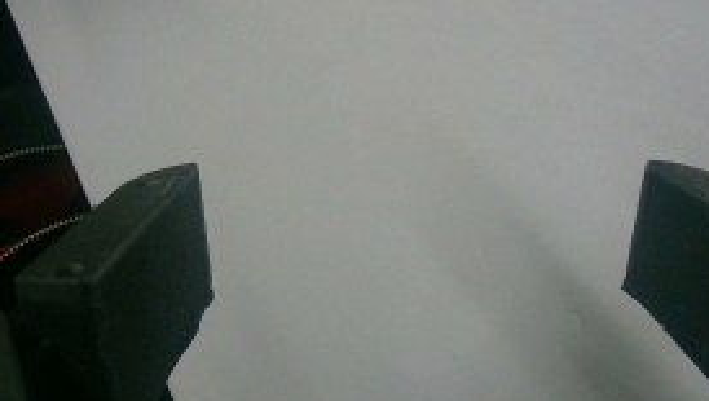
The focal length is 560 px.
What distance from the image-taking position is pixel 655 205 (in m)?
0.088

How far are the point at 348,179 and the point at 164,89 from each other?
10.4 centimetres

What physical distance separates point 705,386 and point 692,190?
5.8 cm

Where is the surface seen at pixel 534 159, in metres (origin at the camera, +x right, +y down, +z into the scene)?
(0.050, -0.012, 0.155)

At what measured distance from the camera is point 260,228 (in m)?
0.184

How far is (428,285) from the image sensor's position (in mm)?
152

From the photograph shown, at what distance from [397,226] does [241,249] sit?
0.174ft

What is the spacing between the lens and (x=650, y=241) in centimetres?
9.0

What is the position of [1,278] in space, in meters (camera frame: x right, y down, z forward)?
(-0.127, 0.028, 0.207)

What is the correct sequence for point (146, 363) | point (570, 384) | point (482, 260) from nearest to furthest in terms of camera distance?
point (146, 363), point (570, 384), point (482, 260)

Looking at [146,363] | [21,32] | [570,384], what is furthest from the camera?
[21,32]

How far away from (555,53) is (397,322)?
9.3 cm

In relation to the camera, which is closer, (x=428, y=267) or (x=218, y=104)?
(x=428, y=267)

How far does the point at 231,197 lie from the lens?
0.639 feet

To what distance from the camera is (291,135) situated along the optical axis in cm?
19.6

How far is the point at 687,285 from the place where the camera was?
82mm

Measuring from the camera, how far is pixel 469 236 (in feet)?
0.502

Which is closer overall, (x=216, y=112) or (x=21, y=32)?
(x=216, y=112)

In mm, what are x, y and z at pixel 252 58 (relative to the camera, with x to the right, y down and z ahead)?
(-40, -56, 223)

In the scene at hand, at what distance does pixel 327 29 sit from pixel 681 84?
0.122 meters

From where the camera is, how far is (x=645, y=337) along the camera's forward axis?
125mm

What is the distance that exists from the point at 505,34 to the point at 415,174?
0.181ft

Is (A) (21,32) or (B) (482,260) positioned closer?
(B) (482,260)
